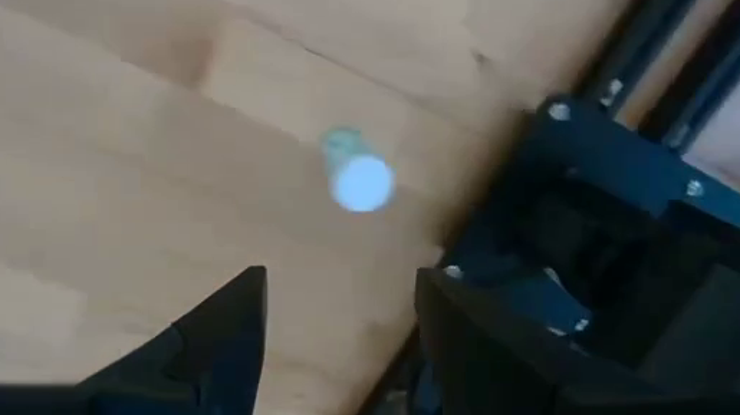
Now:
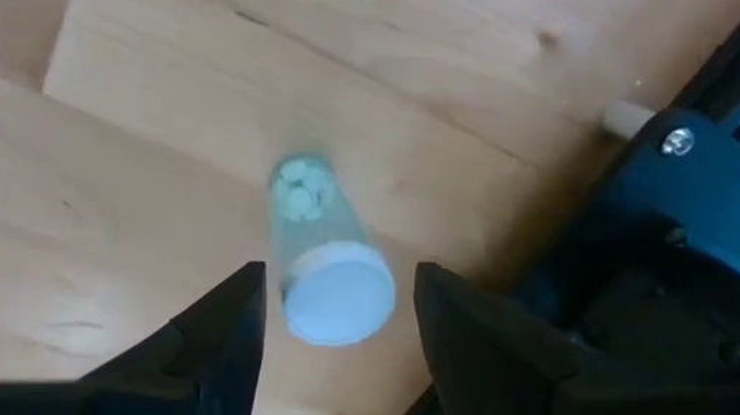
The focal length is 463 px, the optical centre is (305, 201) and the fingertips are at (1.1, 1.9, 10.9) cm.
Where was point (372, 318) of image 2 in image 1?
[382, 190]
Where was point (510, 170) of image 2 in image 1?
[466, 137]
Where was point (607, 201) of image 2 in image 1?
[522, 151]
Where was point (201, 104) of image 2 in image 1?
[286, 99]
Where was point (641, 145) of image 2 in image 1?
[538, 115]
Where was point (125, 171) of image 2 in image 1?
[240, 139]
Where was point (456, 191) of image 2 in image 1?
[433, 151]
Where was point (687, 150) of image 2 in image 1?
[566, 116]
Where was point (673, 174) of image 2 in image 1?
[561, 133]
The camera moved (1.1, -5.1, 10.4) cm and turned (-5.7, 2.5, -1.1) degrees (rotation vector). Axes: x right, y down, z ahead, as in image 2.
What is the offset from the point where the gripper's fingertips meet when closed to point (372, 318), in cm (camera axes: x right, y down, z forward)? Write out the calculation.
Match in image 1: (382, 190)
Lens distortion: small
With the camera's turn undone = (382, 190) rotated by (5.7, -2.5, 1.1) degrees = (362, 145)
Disparity in y = 145 - 318 = -173 px
Pixels from centre = 145 - 201 = -56 px
Depth = (focal length * move down - pixels from centre * move ahead) / disparity = (463 * (-5.1) - (-56) * 10.4) / (-173) = (-2361.3 - (-582.4)) / (-173) = -1778.9 / (-173) = 10.3 cm
Right of the camera = (x - centre x) * depth / focal length = (372 - 305) * 10.3 / 463 = 1.5 cm
Down from the camera = (y - centre y) * depth / focal length = (318 - 201) * 10.3 / 463 = 2.6 cm
From the fingertips = (right, down, depth) - fingertips = (1.5, 2.6, 10.3) - (1.1, 1.9, 10.9) = (0.4, 0.7, -0.6) cm
Is that point where the fingertips would close? yes
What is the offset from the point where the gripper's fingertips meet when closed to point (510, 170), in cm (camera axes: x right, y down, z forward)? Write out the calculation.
Match in image 1: (466, 137)
Lens distortion: small
With the camera's turn undone = (466, 137) rotated by (5.7, -2.5, 1.1) degrees = (448, 93)
Disparity in y = 93 - 170 = -77 px
Pixels from centre = 93 - 201 = -108 px
Depth = (focal length * move down - pixels from centre * move ahead) / disparity = (463 * (-5.1) - (-108) * 10.4) / (-77) = (-2361.3 - (-1123.2)) / (-77) = -1238.1 / (-77) = 16.1 cm
Right of the camera = (x - centre x) * depth / focal length = (510 - 305) * 16.1 / 463 = 7.1 cm
Down from the camera = (y - centre y) * depth / focal length = (170 - 201) * 16.1 / 463 = -1.1 cm
From the fingertips = (right, down, depth) - fingertips = (7.1, -1.1, 16.1) - (1.1, 1.9, 10.9) = (6.0, -3.0, 5.2) cm
Is that point where the fingertips would close? no
